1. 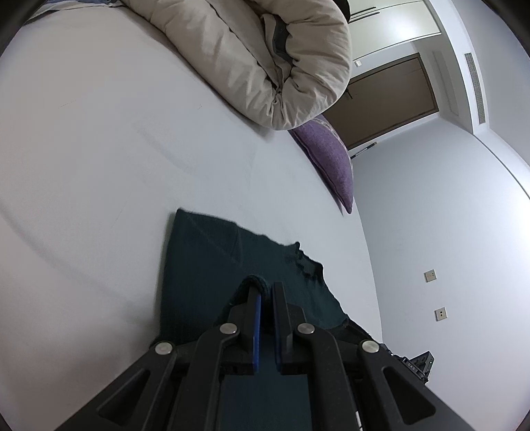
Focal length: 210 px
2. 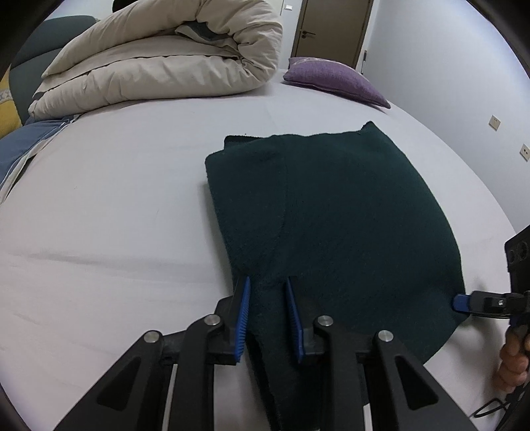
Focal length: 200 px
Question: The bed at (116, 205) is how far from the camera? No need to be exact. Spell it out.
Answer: sixteen centimetres

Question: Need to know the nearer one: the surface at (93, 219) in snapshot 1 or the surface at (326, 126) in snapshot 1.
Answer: the surface at (93, 219) in snapshot 1

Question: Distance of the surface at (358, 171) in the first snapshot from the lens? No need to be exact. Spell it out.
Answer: two hundred forty-seven centimetres

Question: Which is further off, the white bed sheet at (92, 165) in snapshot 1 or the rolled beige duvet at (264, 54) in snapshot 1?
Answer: the rolled beige duvet

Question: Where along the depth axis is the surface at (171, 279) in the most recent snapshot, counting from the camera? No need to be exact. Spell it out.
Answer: thirteen centimetres

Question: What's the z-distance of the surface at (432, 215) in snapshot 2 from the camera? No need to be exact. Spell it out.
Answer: fifteen centimetres

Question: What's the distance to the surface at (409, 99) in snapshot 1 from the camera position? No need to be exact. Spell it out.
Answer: one hundred ninety-four centimetres

